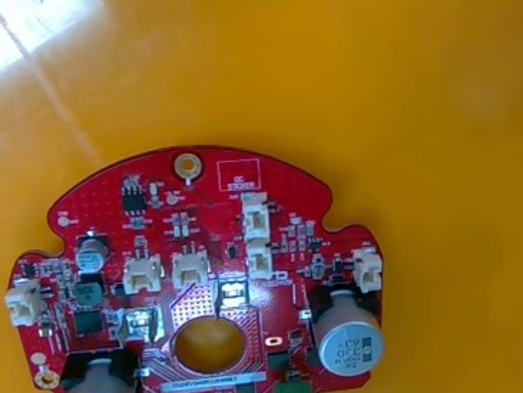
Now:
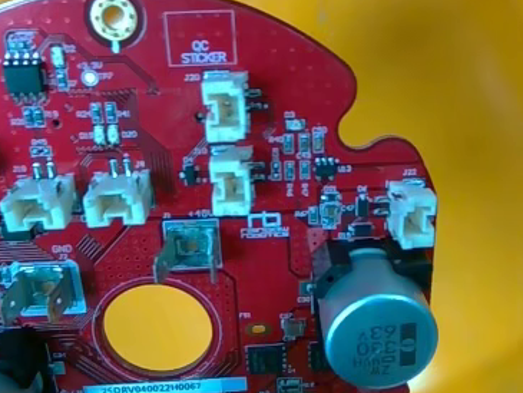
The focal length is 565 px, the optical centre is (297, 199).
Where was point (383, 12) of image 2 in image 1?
out of view
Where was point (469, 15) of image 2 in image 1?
out of view
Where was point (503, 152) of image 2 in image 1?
out of view
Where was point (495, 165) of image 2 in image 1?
out of view
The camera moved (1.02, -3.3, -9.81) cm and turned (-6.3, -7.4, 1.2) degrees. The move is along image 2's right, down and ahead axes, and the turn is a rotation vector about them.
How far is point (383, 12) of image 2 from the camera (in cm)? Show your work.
In image 1: out of view, so can't triangulate
Depth ≈ 21.0 cm
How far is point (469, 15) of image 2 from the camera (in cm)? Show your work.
In image 1: out of view, so can't triangulate
Depth ≈ 21.1 cm
